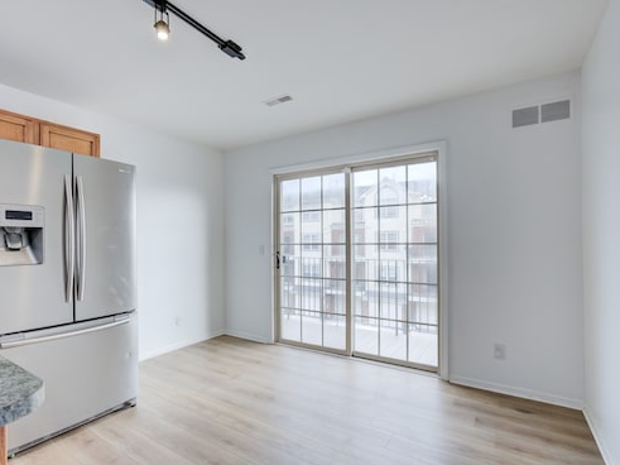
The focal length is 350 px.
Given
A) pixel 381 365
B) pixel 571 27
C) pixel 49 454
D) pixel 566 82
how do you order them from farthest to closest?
pixel 381 365
pixel 566 82
pixel 571 27
pixel 49 454

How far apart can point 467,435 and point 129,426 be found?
7.65ft

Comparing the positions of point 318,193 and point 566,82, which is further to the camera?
point 318,193

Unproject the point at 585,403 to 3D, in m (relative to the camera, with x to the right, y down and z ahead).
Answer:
(2.03, 1.28, 2.75)

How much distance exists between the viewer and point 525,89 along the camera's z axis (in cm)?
304

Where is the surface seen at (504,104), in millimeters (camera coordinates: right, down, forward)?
(1617, -1075, 3118)

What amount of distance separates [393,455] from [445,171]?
7.79 feet

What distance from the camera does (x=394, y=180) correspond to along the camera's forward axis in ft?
12.1

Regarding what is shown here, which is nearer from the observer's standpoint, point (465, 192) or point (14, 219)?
point (14, 219)

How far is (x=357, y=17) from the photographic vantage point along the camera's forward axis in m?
2.09

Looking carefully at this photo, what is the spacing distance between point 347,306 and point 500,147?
2101 mm

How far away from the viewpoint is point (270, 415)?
2545mm

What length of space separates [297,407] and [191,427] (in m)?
0.81

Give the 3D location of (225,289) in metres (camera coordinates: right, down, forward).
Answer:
(-1.21, 0.81, 4.76)

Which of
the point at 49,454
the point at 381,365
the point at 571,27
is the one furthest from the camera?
the point at 381,365

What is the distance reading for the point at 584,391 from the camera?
278 cm

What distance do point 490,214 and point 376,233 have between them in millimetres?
1065

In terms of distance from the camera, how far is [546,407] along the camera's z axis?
281 cm

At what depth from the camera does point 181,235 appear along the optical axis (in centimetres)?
414

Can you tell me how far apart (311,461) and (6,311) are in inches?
81.0

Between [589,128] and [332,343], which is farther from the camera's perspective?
[332,343]

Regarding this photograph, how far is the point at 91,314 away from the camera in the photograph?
2.38 metres

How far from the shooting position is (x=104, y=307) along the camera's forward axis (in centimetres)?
247
